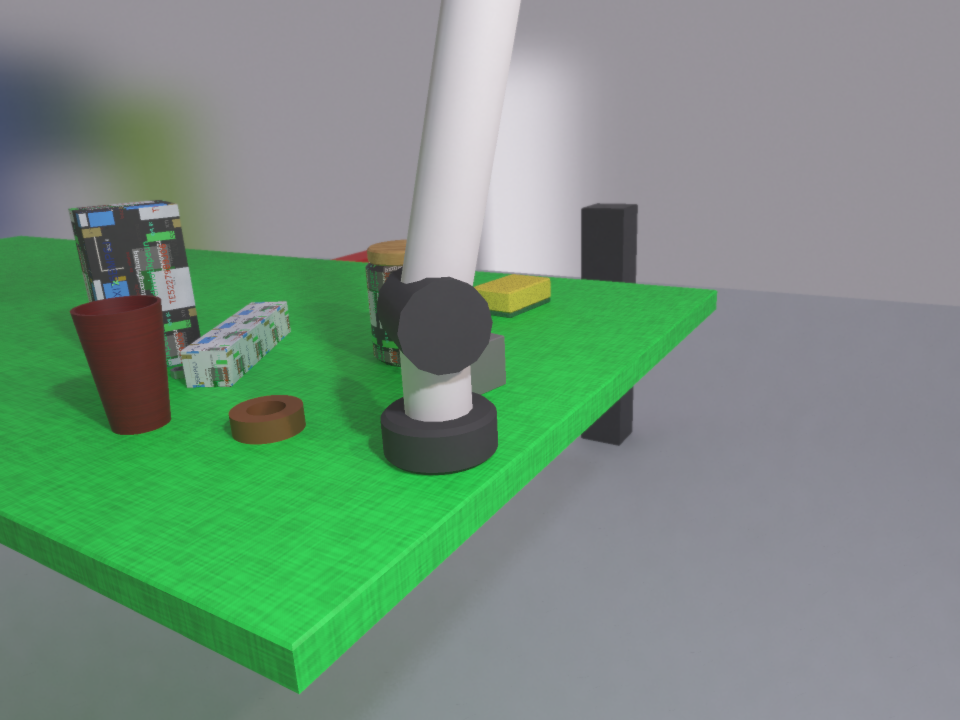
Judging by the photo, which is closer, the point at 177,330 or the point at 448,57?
the point at 448,57

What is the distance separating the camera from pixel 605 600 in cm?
178.8

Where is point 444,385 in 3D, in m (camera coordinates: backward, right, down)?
(-0.502, -0.025, 0.018)

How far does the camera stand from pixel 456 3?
0.44m

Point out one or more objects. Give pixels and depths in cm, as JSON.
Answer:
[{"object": "cup", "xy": [127, 360], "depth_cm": 57.6}]

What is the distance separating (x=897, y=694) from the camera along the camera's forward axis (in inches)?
57.60

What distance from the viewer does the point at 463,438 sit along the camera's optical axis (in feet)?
1.63

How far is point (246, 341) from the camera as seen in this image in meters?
0.74

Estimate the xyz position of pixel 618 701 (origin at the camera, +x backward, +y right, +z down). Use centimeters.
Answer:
(-147.9, 28.6, 70.5)

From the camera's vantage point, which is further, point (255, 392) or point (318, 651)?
point (255, 392)

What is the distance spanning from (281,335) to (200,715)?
1.06 m

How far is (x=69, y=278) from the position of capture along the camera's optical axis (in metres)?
1.29

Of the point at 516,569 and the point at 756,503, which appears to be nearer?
the point at 516,569

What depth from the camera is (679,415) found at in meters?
2.85

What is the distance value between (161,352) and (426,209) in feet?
0.92

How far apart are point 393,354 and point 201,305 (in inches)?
17.73

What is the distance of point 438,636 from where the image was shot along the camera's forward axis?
169.1 centimetres

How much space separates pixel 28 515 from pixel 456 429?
0.956 feet
